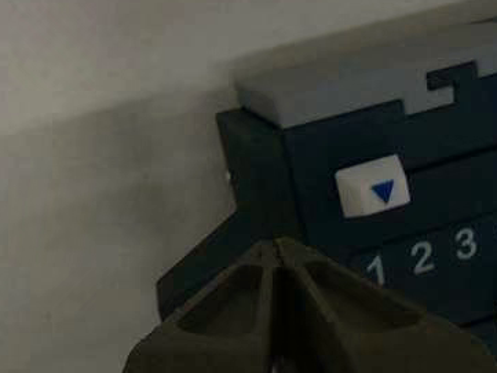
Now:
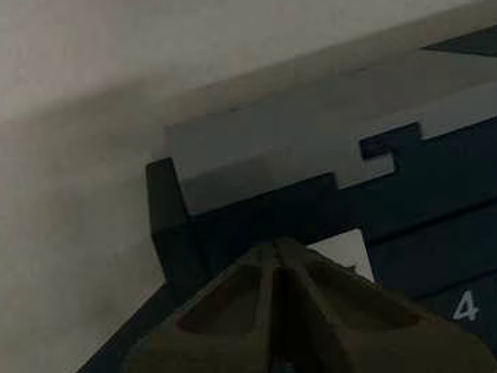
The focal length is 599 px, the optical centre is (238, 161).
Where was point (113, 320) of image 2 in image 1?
[174, 260]
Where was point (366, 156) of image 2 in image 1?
[431, 87]
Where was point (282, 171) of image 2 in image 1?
[361, 95]
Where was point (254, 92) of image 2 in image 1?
[313, 58]
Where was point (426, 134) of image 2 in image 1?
[481, 71]
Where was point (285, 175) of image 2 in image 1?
[363, 99]
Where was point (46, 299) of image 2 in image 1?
[115, 236]
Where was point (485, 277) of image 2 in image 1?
out of view
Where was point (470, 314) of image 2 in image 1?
out of view
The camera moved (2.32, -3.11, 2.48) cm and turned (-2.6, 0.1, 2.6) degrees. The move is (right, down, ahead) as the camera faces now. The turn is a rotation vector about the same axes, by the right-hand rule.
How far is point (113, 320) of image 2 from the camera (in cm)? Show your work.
Match in image 1: (174, 260)
Lens distortion: small
Without the rotation = (174, 260) rotated by (2.6, -0.1, -2.6) degrees = (177, 235)
Parallax in y = 235 − 320 = -85 px
Pixels from centre = 235 − 161 = 74 px
Depth = (focal length × move down − pixels from centre × move ahead) ÷ parallax = (599 × (-3.11) − 74 × 2.48) ÷ (-85) = (-1862.89 − 183.52) ÷ (-85) = -2046.41 ÷ (-85) = 24.1 cm
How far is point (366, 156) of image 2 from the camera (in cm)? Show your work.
Match in image 1: (431, 87)
Lens distortion: small
Without the rotation = (431, 87) rotated by (2.6, -0.1, -2.6) degrees = (427, 51)
Parallax in y = 51 − 156 = -105 px
Pixels from centre = 51 − 161 = -110 px
Depth = (focal length × move down − pixels from centre × move ahead) ÷ parallax = (599 × (-3.11) − (-110) × 2.48) ÷ (-105) = (-1862.89 − (-272.8)) ÷ (-105) = -1590.09 ÷ (-105) = 15.1 cm
